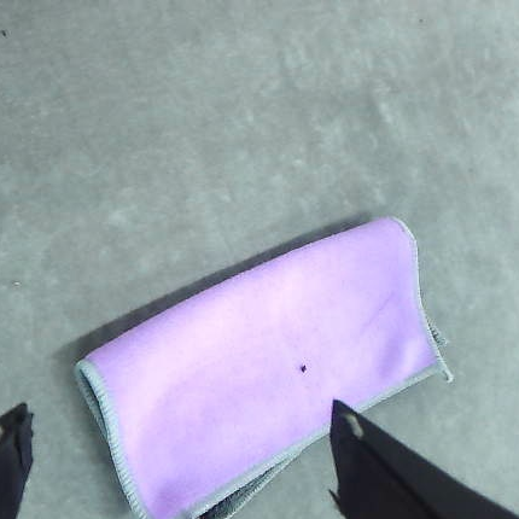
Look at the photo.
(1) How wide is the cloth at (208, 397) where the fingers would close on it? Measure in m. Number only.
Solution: 0.113
